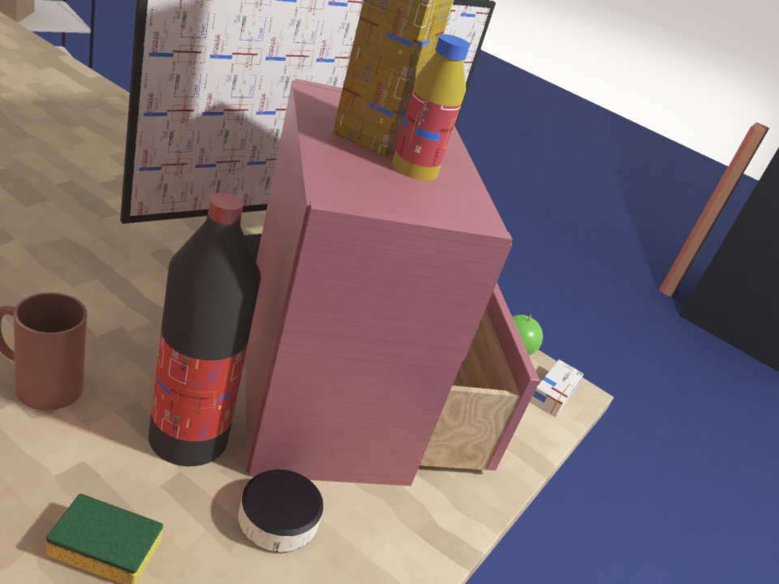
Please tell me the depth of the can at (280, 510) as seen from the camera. 784 mm.
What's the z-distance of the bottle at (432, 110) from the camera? 725 mm.
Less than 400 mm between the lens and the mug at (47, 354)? Nope.
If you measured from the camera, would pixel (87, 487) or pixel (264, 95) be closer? Pixel (87, 487).
